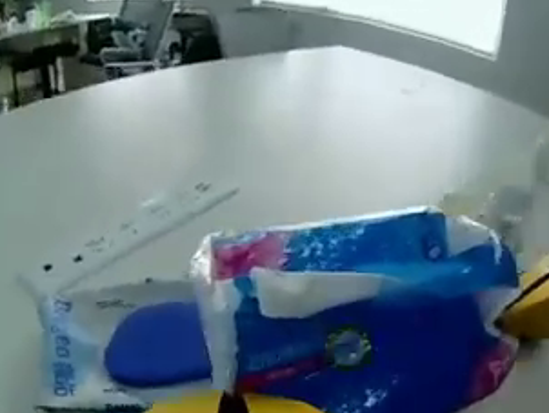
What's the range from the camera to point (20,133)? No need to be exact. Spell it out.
Six hundred ten millimetres

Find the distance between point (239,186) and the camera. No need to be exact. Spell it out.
Four hundred ninety-nine millimetres

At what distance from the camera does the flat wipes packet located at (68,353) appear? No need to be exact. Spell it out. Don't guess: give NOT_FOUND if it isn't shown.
Two hundred sixty-one millimetres

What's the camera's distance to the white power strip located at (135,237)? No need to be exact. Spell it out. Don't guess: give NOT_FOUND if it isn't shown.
Three hundred ninety-nine millimetres

